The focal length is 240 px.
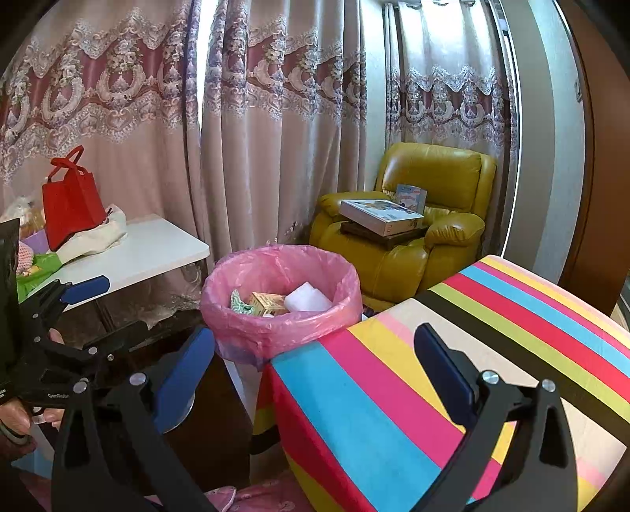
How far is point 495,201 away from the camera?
1.286m

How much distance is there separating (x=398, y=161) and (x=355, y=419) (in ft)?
5.496

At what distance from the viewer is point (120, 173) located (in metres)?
0.717

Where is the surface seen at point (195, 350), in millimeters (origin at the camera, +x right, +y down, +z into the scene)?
(-51, 38, 90)

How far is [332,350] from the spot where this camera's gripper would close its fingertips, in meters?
0.169

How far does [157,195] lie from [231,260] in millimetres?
779

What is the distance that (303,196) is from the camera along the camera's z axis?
1445 millimetres

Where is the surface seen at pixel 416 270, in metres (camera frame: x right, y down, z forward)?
(0.425, 0.044, 0.955)

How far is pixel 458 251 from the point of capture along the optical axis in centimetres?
90.3

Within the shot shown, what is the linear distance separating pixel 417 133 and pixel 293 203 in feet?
3.872

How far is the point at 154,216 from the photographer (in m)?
0.853

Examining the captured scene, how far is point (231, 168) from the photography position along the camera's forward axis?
0.968 meters

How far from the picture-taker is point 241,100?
0.842 meters

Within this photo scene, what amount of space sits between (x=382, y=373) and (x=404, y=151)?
1654 millimetres

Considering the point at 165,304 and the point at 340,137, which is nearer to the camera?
the point at 165,304

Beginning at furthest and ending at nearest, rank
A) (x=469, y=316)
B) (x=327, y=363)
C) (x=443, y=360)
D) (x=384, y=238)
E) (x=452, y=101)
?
(x=452, y=101) > (x=384, y=238) > (x=469, y=316) > (x=327, y=363) > (x=443, y=360)

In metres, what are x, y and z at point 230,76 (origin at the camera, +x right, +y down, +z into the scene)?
(-0.358, -0.777, 0.769)

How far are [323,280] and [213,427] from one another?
2.501 ft

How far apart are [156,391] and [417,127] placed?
2.085 m

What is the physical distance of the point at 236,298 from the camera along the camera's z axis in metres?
0.404

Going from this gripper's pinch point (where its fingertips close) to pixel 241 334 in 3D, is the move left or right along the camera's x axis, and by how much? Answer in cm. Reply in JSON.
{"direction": "left", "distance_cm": 9.1}

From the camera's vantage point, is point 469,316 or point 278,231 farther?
point 278,231

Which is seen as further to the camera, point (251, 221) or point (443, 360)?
point (251, 221)

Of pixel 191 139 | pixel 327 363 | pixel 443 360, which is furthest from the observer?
pixel 191 139

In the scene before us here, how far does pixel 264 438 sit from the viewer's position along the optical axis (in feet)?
0.964

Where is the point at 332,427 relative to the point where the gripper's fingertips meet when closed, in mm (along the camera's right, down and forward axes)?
(16, 118, 57)

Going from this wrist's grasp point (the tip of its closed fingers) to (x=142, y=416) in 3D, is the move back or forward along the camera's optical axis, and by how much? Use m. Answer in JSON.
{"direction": "back", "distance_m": 0.083}
